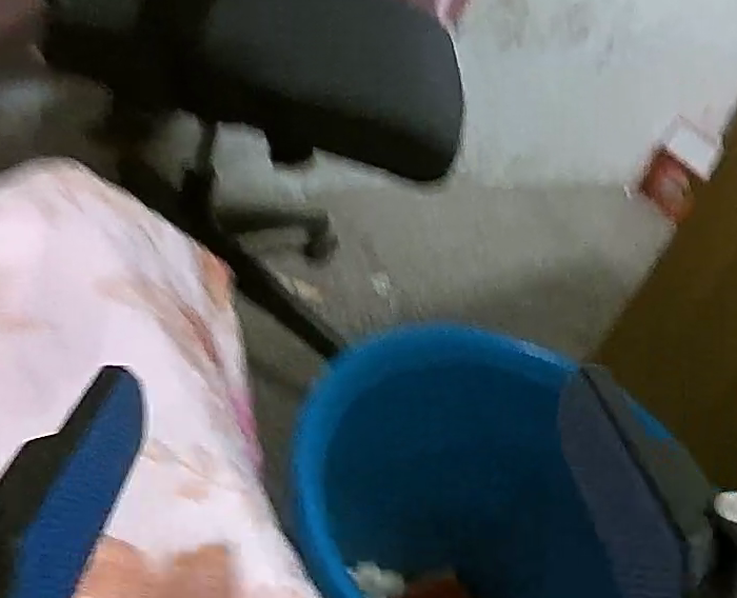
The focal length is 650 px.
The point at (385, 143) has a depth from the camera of 53 centimeters.
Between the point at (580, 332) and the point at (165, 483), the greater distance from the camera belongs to the point at (580, 332).
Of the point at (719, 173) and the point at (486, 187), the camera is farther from the point at (486, 187).
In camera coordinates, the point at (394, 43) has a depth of 67 centimeters.
